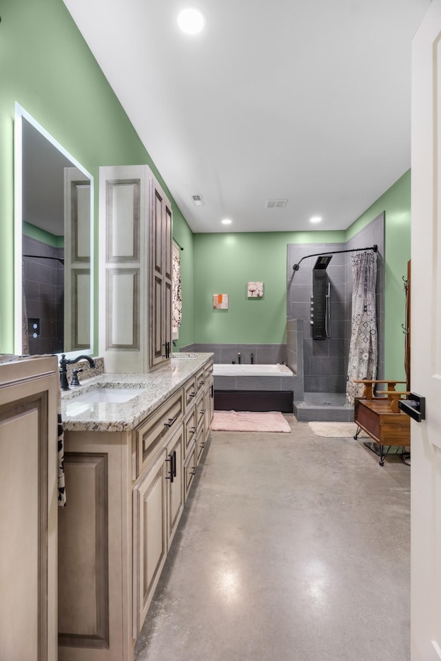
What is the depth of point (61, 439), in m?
0.96
